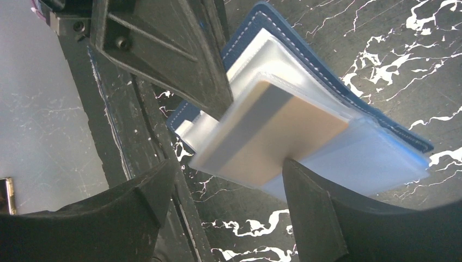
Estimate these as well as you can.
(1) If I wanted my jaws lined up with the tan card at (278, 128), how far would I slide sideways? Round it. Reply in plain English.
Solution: 3 cm to the right to line up with the tan card at (278, 128).
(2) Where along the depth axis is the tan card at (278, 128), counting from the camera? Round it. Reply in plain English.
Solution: Close to 12 cm.
